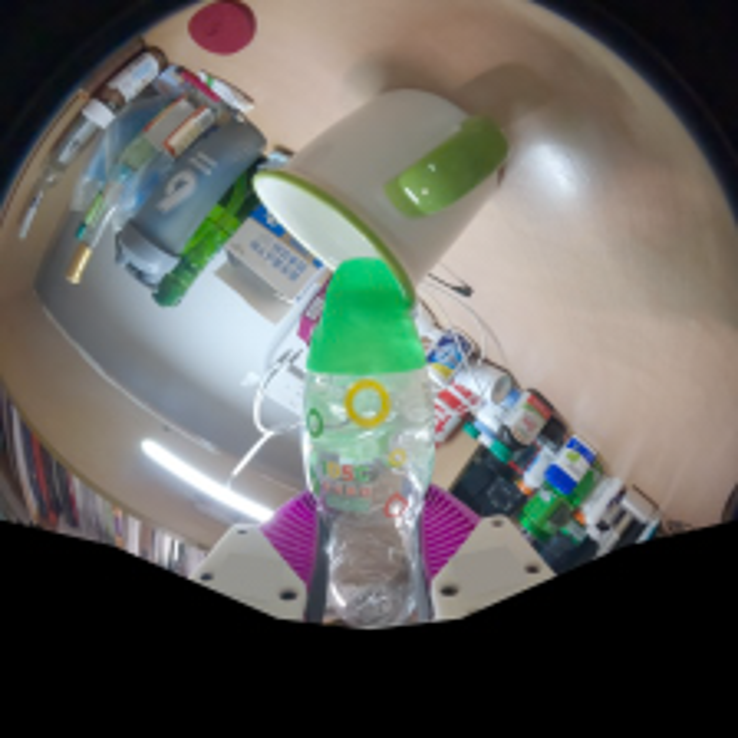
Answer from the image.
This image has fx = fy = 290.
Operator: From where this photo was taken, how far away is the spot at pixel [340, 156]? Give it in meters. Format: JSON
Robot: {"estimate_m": 0.082}
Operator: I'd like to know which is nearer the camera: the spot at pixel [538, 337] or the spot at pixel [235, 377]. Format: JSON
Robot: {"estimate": "spot at pixel [538, 337]"}
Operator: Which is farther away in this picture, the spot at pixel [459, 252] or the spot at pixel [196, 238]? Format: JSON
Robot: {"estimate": "spot at pixel [196, 238]"}
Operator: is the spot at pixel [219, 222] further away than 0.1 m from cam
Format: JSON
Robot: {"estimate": true}
